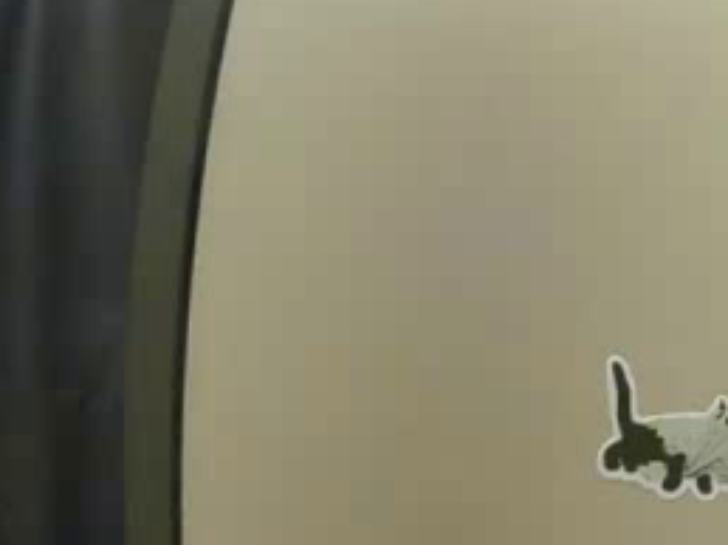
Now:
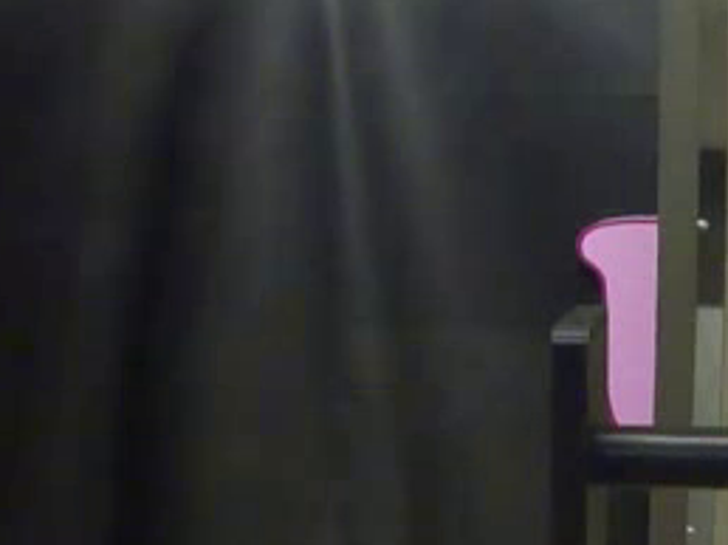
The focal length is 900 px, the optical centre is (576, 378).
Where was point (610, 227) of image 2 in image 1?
hidden
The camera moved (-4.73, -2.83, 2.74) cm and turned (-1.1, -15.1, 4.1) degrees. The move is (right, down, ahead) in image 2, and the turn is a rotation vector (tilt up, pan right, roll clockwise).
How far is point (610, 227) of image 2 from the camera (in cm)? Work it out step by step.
Match in image 1: hidden, so can't triangulate
Depth ~ 85.5 cm
